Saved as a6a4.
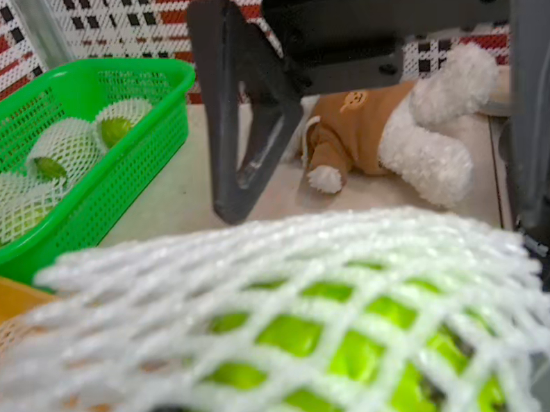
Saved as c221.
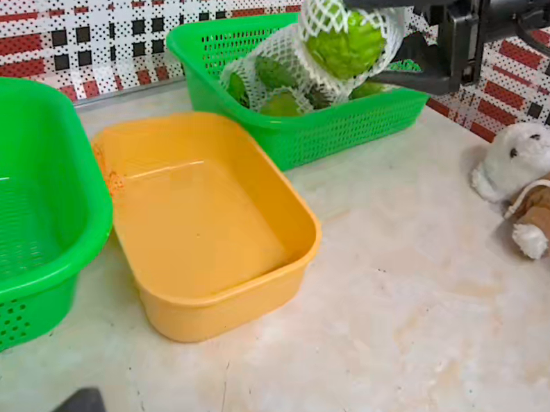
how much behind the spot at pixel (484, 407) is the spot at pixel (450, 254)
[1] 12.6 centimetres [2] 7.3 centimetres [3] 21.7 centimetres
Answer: 1
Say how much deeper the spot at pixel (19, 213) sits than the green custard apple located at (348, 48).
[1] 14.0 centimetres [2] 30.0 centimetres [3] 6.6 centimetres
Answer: 1
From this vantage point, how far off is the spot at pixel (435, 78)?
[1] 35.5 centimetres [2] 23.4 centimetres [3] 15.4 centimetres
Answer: 1
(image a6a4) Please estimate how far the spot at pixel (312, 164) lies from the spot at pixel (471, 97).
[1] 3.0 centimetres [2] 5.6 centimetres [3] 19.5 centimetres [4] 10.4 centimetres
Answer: 3
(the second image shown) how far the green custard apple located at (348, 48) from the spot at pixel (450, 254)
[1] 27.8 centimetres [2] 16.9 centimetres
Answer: 1
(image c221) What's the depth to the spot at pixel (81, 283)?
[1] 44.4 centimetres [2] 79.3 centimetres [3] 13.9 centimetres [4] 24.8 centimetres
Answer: 1
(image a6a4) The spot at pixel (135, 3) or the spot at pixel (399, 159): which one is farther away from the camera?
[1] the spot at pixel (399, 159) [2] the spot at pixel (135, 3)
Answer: 2
